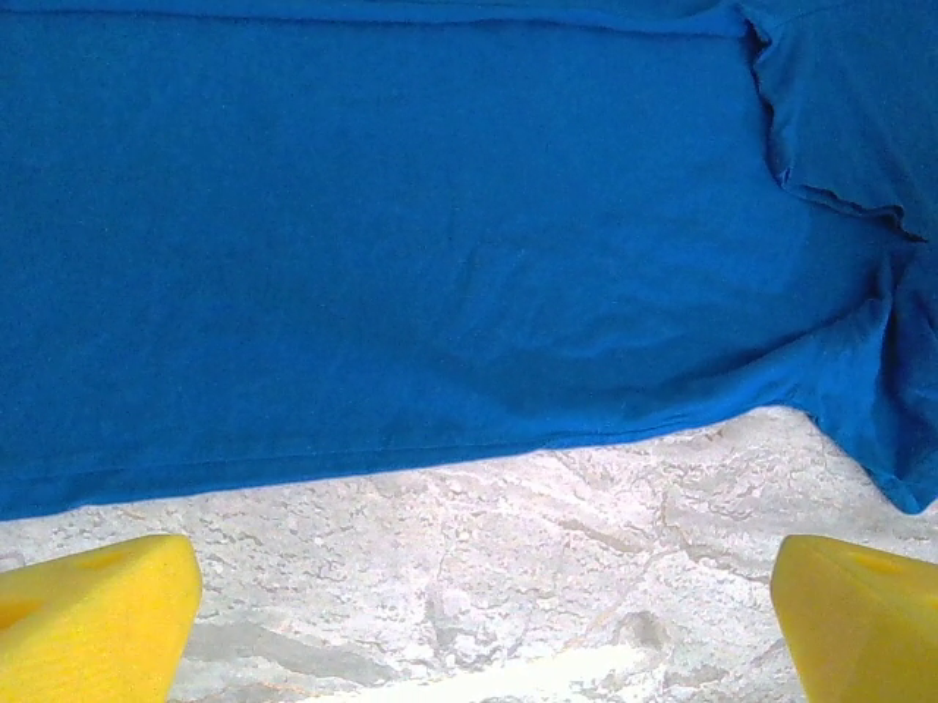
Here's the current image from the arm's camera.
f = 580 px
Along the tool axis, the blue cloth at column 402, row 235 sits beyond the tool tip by 0.186 m.
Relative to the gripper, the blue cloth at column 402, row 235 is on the left.
